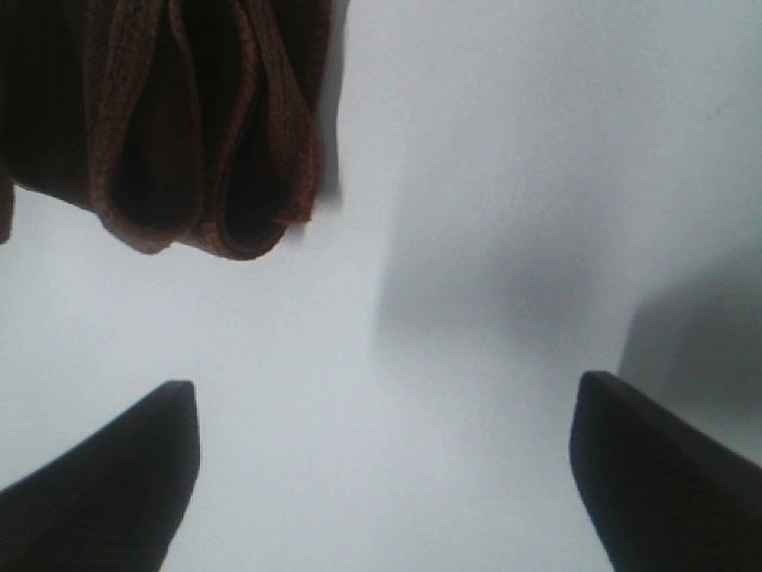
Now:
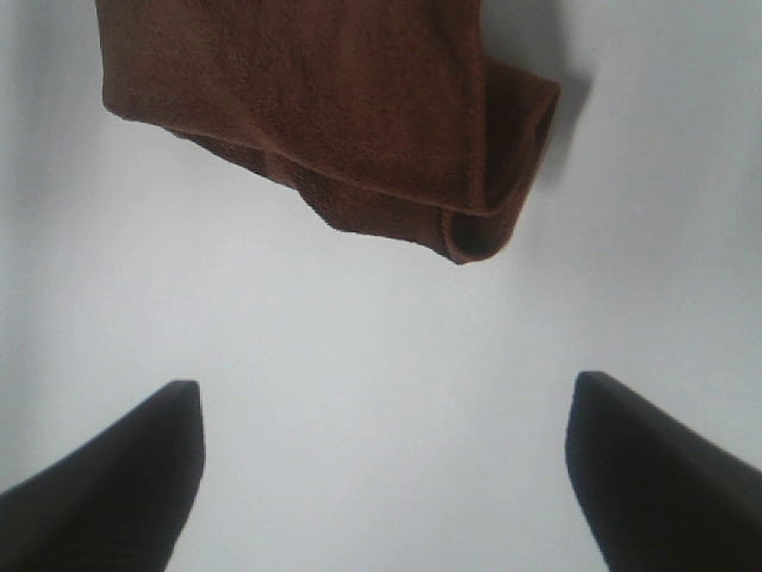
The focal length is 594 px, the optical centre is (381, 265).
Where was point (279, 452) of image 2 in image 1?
out of view
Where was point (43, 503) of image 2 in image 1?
on the gripper
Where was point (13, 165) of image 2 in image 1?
out of view
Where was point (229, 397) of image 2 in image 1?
hidden
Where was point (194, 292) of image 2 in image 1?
[37, 371]
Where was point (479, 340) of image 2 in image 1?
[345, 477]
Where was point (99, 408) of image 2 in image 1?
out of view
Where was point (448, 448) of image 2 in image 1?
out of view
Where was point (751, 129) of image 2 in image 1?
[695, 230]
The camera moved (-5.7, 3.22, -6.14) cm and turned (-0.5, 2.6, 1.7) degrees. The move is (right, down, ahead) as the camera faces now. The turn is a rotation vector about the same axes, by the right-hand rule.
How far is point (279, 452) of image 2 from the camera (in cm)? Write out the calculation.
In image 1: out of view, so can't triangulate
Depth ≈ 30.0 cm
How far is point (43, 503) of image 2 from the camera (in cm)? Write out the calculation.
In image 1: it moves with the camera, so can't triangulate
Depth ≈ 7.5 cm
